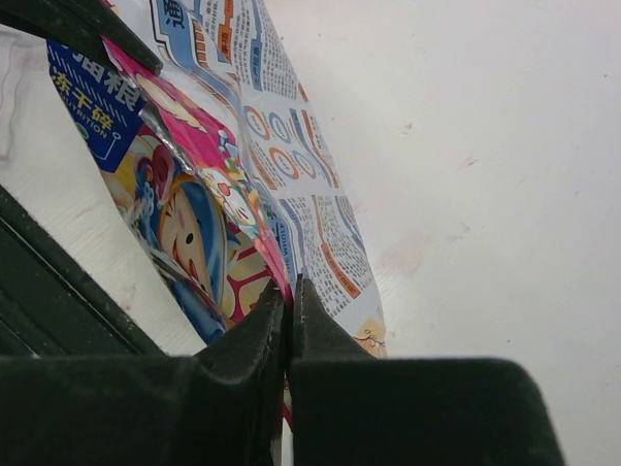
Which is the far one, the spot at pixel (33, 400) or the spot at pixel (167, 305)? Of the spot at pixel (33, 400) and the spot at pixel (167, 305), the one with the larger depth is the spot at pixel (167, 305).
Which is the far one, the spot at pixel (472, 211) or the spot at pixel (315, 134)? Of the spot at pixel (472, 211) and the spot at pixel (315, 134), the one with the larger depth is the spot at pixel (472, 211).
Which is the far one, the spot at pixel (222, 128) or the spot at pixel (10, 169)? Of the spot at pixel (222, 128) and the spot at pixel (10, 169), the one with the larger depth is the spot at pixel (10, 169).
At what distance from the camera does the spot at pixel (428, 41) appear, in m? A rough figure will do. In camera coordinates, the spot at pixel (428, 41) has a depth of 0.47 meters.
